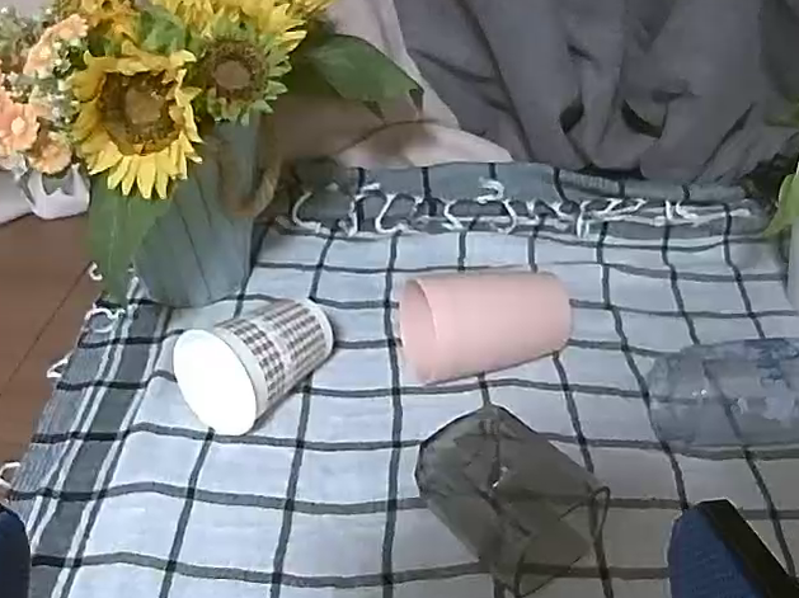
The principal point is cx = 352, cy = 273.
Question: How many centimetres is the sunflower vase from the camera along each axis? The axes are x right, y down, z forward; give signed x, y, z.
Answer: (-11.9, -3.6, 58.9)

